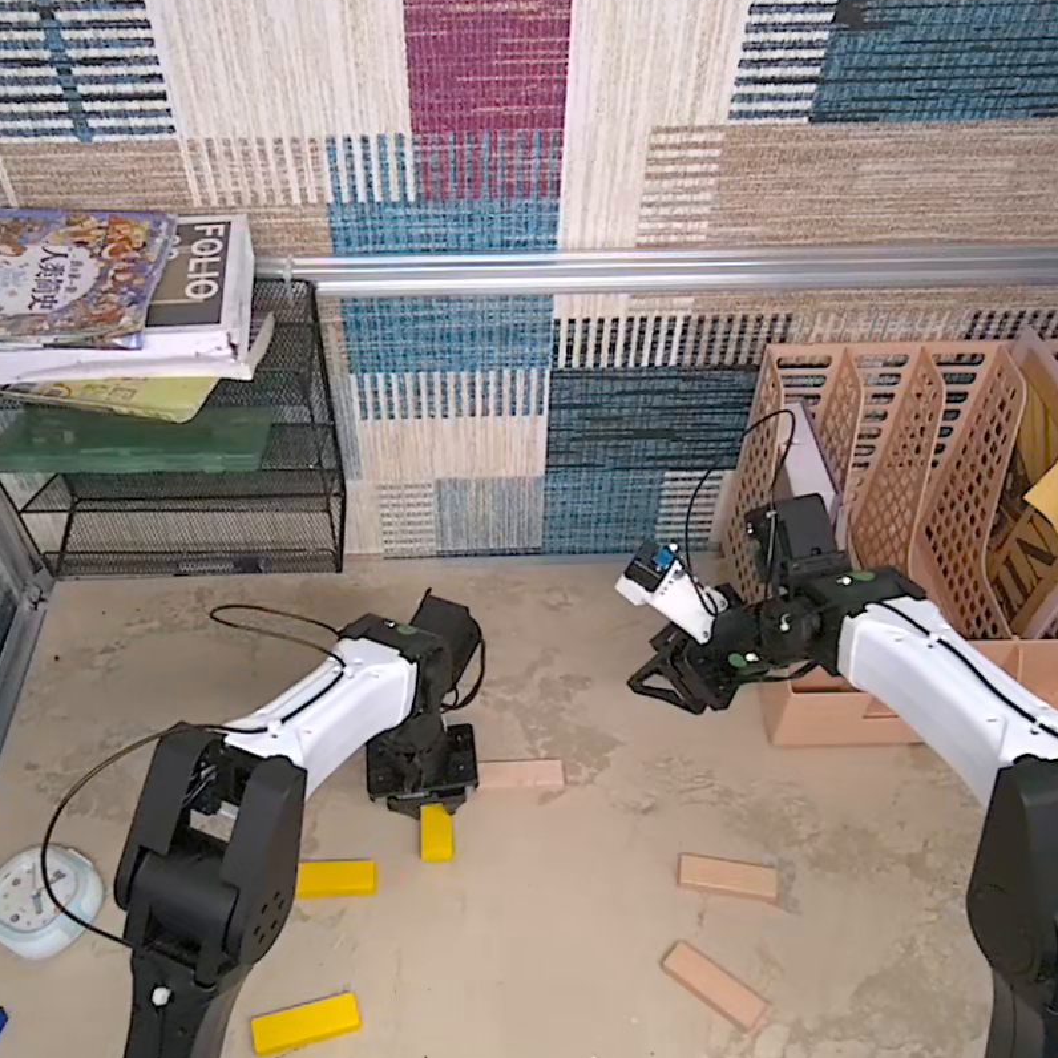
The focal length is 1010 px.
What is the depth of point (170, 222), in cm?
88.2
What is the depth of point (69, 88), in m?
0.829
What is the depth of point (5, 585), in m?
1.234
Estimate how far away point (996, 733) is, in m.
0.570
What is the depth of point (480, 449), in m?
1.160
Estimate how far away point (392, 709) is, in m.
0.743
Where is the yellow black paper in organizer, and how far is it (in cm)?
(1032, 540), 100.8 cm
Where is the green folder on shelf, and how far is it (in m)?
(23, 439), 1.014 m
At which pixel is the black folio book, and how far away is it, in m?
(202, 326), 0.810 m
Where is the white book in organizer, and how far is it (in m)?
(807, 460), 1.017 m
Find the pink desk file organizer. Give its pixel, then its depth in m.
(989, 481), 1.078 m
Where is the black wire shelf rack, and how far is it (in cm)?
(99, 477), 116.2 cm
